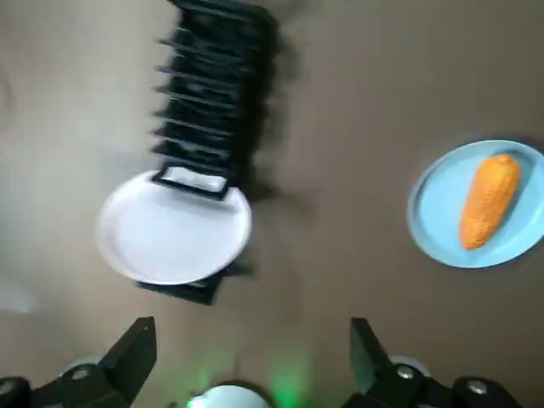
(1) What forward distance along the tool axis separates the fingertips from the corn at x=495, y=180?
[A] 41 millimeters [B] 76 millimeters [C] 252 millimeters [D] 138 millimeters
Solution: [C]
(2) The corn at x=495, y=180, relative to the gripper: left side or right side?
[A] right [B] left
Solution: [A]
